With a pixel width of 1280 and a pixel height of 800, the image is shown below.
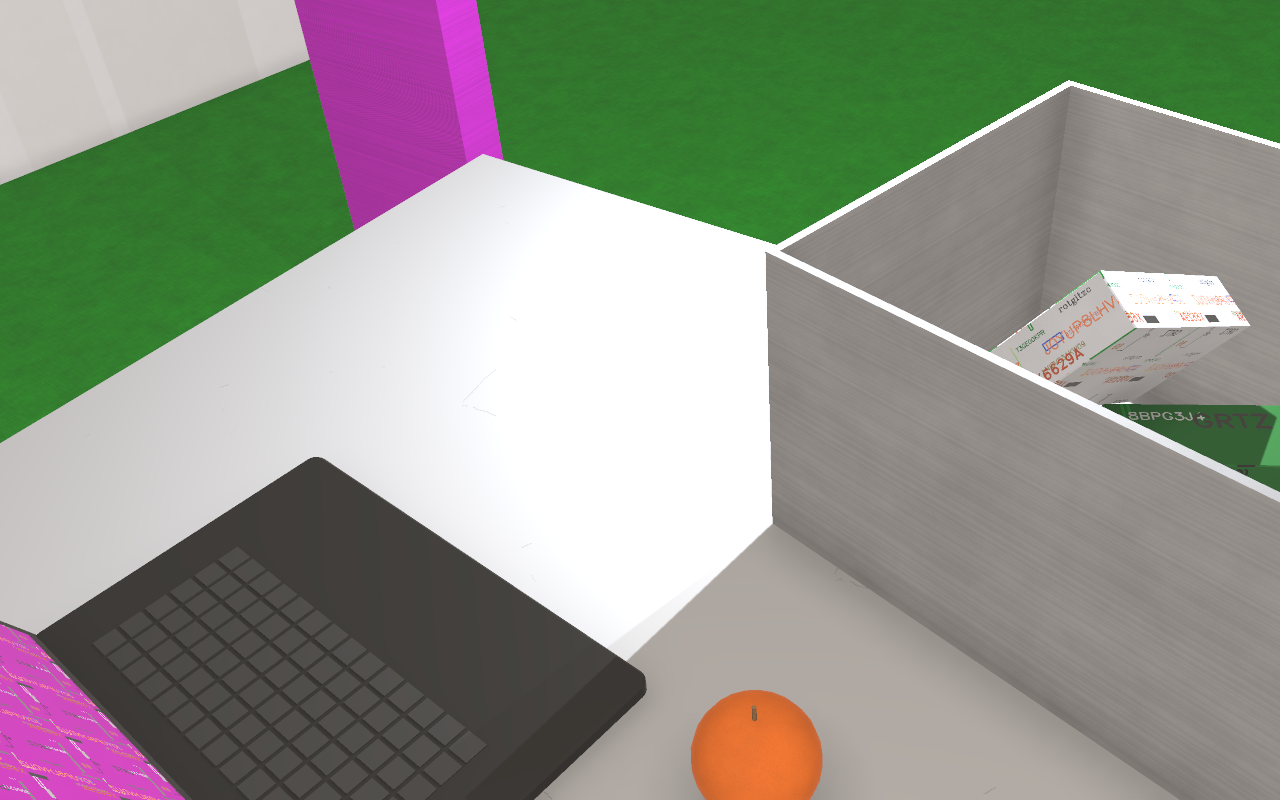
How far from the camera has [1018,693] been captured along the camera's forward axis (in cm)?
72.5

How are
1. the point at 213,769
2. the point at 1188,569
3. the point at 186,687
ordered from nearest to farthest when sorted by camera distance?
the point at 1188,569, the point at 213,769, the point at 186,687

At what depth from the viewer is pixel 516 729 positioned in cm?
72.1

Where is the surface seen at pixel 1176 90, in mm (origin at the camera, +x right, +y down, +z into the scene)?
(1253, -723, 2878)

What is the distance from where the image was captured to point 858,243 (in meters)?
0.767

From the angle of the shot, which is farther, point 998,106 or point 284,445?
point 998,106

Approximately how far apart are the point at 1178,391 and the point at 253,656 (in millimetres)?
673

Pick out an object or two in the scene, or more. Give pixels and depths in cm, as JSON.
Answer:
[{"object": "box", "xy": [1125, 333], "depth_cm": 66.4}]

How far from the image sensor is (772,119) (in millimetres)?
2940

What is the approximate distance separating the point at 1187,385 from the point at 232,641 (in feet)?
2.259

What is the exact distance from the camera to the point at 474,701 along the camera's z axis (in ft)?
2.428

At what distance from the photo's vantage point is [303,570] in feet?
2.756

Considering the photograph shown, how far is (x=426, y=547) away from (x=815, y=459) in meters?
0.274

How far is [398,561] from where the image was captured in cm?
83.9

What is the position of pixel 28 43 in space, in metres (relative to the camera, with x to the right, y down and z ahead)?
(-1.458, -0.850, 2.939)

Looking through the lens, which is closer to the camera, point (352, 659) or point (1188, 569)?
point (1188, 569)

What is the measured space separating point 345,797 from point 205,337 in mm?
540

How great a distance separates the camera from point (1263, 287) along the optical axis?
0.813m
